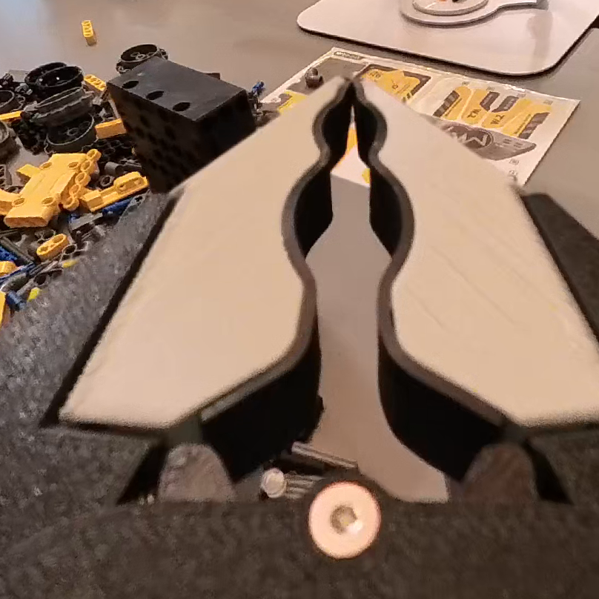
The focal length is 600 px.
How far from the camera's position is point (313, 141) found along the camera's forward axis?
4.16 inches

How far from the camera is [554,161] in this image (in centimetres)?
30.4

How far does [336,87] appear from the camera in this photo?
12.1 centimetres

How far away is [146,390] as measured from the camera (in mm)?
74

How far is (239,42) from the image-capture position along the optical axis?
18.15 inches

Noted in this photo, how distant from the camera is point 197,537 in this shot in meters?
0.06

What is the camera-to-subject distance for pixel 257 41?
45.9cm

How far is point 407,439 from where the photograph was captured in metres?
0.08
